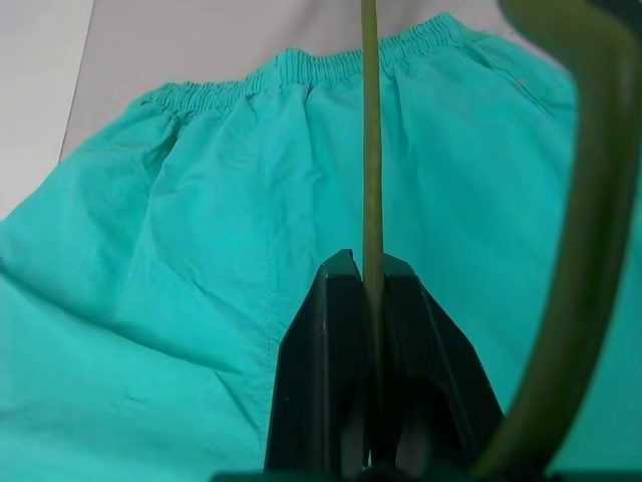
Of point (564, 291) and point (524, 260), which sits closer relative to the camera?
point (564, 291)

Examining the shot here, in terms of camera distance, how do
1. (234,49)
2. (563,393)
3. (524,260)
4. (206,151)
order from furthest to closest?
(234,49)
(206,151)
(524,260)
(563,393)

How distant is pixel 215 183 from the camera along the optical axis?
225mm

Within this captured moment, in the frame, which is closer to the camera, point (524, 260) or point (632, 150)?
point (632, 150)

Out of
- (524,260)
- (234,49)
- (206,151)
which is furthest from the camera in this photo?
(234,49)

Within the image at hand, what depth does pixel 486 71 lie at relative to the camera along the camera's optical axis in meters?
0.219

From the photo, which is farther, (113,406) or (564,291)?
(113,406)

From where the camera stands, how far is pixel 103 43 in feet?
1.146

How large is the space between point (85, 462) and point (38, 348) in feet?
0.233

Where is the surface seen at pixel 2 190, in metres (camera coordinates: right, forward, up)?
(-0.249, 0.304, 0.041)

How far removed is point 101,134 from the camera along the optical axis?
26.3 centimetres

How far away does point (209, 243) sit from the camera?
0.715ft

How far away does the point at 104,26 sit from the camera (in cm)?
36.0

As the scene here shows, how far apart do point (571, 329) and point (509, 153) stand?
154mm

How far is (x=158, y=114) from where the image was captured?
26.5 cm

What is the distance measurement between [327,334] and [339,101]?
0.608 ft

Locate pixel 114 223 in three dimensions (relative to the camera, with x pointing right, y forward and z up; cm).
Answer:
(-12.6, 24.1, 1.2)

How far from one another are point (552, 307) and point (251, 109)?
0.207m

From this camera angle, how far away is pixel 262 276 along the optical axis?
0.207 meters

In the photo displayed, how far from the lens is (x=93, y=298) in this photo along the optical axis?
22.8cm

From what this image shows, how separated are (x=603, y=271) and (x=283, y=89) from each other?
209 mm

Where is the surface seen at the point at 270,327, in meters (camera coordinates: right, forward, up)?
(-0.025, 0.198, -0.043)

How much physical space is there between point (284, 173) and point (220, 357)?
0.341 feet
